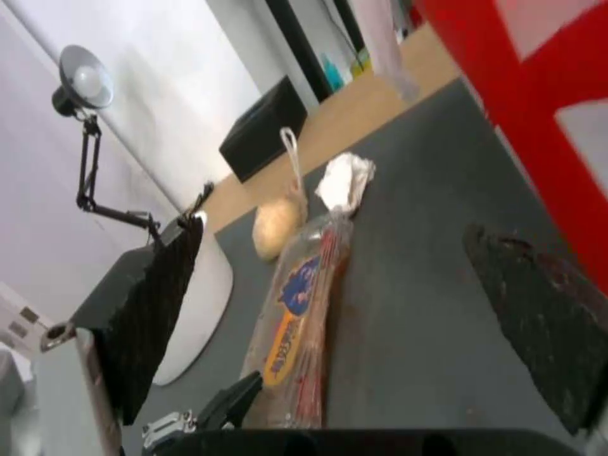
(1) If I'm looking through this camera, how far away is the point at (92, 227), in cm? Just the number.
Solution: 122.6
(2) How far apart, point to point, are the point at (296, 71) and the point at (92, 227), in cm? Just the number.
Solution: 93.4
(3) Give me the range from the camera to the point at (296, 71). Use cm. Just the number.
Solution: 103.8
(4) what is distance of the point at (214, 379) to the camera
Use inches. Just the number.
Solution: 16.6
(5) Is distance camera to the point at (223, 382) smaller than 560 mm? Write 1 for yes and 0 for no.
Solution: 1
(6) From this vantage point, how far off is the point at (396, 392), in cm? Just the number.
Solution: 24.7
